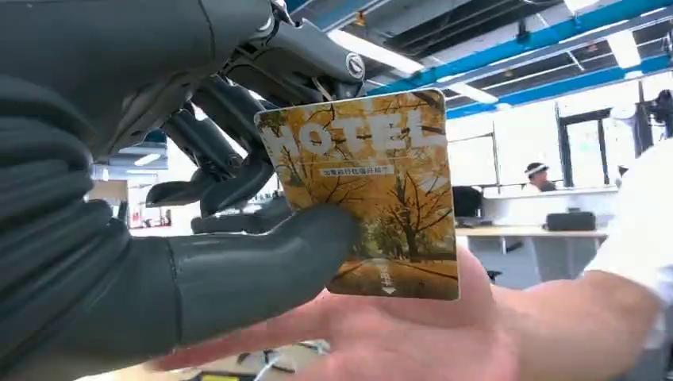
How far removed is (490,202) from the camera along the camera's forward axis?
100.91 inches
